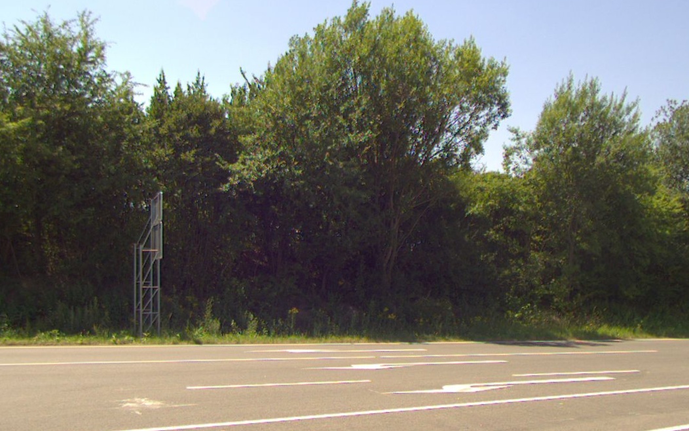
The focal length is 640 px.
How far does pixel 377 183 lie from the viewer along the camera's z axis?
29070mm

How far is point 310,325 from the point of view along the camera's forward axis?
20879 mm

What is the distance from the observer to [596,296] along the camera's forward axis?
33.0m

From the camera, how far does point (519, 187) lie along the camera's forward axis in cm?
2958

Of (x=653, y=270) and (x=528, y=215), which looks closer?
(x=528, y=215)

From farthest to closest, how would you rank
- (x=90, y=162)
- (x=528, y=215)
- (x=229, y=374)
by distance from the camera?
(x=528, y=215) → (x=90, y=162) → (x=229, y=374)

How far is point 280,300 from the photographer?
2388cm

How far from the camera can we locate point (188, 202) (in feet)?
77.4

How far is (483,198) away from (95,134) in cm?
1641

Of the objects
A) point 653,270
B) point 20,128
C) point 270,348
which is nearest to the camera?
point 270,348

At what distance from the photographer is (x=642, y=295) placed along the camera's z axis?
33.8 meters

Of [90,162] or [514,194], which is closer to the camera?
[90,162]

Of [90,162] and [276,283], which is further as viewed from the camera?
[276,283]

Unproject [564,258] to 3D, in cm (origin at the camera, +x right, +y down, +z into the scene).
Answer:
(1000, 195, 3044)

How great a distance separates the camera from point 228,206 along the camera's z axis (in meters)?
22.0

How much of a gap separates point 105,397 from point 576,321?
24.9 meters

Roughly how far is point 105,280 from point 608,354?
1610cm

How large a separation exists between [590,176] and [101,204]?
21.4 metres

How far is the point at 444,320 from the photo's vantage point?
22867 mm

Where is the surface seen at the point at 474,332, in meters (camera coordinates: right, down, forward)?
(4.20, 3.68, 21.18)

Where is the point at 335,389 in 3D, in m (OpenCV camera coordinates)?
(-0.14, 2.37, 9.00)

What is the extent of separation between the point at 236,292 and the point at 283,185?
4.13 meters

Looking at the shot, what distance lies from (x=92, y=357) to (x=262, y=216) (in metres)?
13.1
